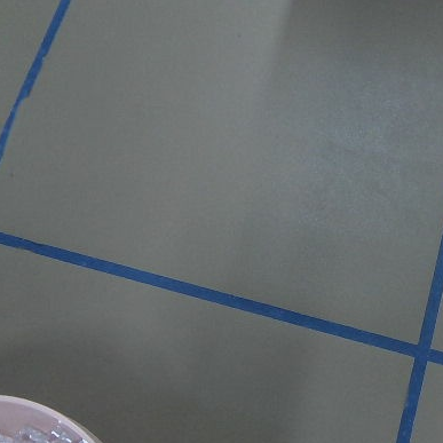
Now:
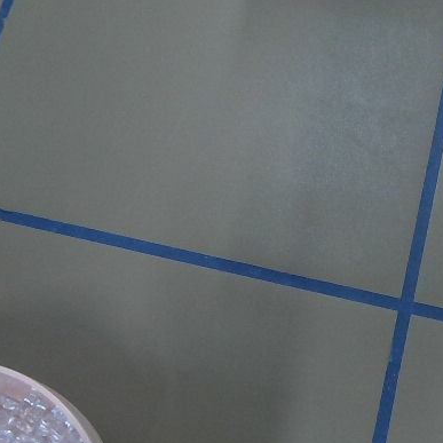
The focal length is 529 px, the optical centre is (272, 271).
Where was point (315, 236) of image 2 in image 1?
[336, 280]
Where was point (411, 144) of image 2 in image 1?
[431, 195]
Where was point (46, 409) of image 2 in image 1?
[72, 442]
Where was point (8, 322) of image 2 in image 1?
[35, 353]
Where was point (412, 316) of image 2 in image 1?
[429, 363]
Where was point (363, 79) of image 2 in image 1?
[386, 130]
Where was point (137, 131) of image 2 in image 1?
[168, 171]
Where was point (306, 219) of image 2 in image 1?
[328, 263]
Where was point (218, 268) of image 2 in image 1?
[241, 308]
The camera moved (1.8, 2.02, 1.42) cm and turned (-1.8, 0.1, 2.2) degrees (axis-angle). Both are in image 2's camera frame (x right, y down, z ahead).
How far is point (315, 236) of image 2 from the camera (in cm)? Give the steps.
Match in image 1: (336, 280)
Lens distortion: small
With the camera's turn undone = (336, 280) rotated by (1.8, -0.1, -2.2) degrees = (335, 261)
Parallax in y = 261 - 236 = 25 px
Pixels from centre = 261 - 271 = -10 px
Depth = (focal length * move down - pixels from centre * move ahead) / parallax = (529 * 2.02 - (-10) * 1.42) / 25 = (1068.58 - (-14.2)) / 25 = 1082.78 / 25 = 43.3 cm
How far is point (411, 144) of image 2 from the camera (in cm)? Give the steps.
Match in image 1: (431, 195)
Lens distortion: small
With the camera's turn undone = (431, 195) rotated by (1.8, -0.1, -2.2) degrees = (427, 172)
Parallax in y = 172 - 144 = 28 px
Pixels from centre = 172 - 271 = -99 px
Depth = (focal length * move down - pixels from centre * move ahead) / parallax = (529 * 2.02 - (-99) * 1.42) / 28 = (1068.58 - (-140.58)) / 28 = 1209.16 / 28 = 43.2 cm
